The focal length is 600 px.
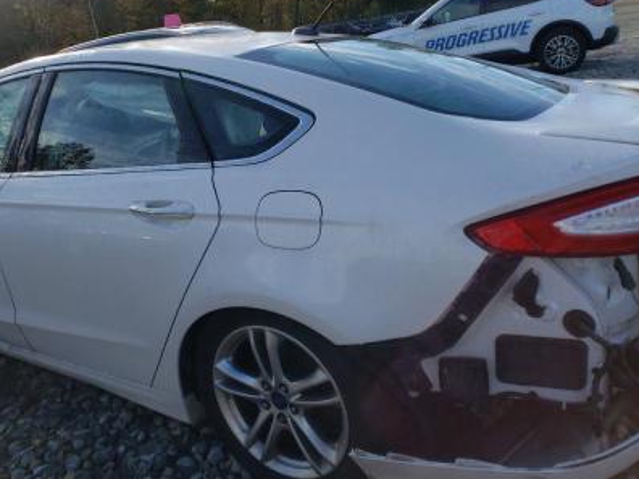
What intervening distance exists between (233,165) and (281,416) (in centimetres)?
86

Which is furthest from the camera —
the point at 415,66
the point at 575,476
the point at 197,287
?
the point at 415,66

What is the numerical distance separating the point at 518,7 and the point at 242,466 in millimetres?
9426

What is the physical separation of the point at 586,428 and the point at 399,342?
1.69 feet

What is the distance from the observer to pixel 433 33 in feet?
33.1

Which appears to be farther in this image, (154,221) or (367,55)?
(367,55)

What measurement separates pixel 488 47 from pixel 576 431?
9.38 meters

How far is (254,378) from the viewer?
2.04 m

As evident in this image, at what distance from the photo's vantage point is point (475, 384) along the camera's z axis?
1610 millimetres

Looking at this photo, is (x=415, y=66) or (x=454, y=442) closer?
(x=454, y=442)

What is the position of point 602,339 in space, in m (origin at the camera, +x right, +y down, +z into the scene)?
(0.68, 0.24, 1.52)

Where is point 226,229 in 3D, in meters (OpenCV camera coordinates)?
(-0.29, -0.03, 1.82)

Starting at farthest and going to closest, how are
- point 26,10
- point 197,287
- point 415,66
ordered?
1. point 26,10
2. point 415,66
3. point 197,287

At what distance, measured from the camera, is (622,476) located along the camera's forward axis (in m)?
2.01

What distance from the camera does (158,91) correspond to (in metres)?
2.10

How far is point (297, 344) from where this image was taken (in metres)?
1.82

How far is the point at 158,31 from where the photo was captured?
264 centimetres

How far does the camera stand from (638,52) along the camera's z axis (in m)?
11.1

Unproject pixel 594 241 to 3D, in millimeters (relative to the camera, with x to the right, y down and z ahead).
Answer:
(657, 1, 1483)

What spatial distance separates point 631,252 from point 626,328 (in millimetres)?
225

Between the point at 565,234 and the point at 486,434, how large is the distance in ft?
1.92

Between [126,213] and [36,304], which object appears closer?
[126,213]

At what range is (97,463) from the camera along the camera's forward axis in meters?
2.41
